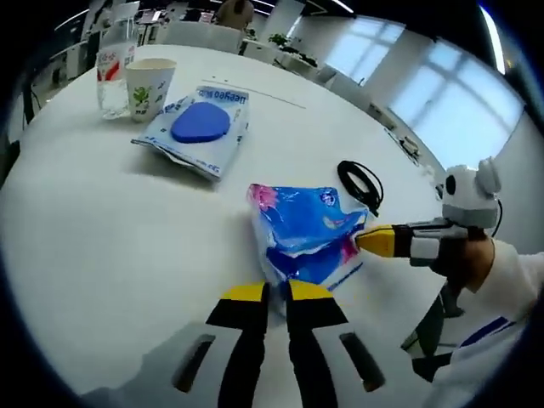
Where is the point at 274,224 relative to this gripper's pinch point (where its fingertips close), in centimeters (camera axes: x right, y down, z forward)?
(0.1, -3.5, 0.3)

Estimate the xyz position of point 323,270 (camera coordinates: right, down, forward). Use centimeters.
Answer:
(4.0, 5.9, 14.5)

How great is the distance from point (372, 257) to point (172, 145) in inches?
11.43

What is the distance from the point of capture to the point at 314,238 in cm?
13.6

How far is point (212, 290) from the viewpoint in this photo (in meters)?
0.12

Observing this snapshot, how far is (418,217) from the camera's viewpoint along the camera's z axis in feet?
1.34

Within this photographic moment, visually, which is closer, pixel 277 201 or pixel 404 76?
pixel 277 201

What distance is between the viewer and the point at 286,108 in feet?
1.30

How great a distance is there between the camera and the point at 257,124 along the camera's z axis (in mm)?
286

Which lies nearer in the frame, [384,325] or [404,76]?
[384,325]

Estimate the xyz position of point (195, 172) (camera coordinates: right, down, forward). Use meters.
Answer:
(-0.085, -0.031, 0.174)

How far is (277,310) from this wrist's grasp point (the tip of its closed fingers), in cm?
3.7

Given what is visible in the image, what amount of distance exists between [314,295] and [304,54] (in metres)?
3.98

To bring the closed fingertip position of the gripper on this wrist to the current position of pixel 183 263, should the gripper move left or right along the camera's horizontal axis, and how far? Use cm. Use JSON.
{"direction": "left", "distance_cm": 7.0}

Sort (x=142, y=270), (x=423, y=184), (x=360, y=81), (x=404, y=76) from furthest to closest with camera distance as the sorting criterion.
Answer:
1. (x=360, y=81)
2. (x=404, y=76)
3. (x=423, y=184)
4. (x=142, y=270)

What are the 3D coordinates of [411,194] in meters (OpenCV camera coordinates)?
(0.467, -0.029, 0.494)

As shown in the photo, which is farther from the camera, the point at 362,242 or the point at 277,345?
the point at 362,242

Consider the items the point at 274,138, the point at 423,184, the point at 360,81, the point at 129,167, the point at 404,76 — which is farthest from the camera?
the point at 360,81

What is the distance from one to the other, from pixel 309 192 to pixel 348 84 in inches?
60.66

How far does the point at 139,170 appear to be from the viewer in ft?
0.47

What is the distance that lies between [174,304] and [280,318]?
0.272 feet

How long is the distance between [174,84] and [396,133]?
268.7cm

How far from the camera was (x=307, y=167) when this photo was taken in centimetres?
27.1

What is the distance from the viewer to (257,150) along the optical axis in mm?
241

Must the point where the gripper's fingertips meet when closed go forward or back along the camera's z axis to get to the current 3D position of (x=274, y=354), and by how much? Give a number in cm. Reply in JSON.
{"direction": "back", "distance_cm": 2.1}

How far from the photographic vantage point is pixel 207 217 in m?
0.15

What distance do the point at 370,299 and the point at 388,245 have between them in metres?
0.07
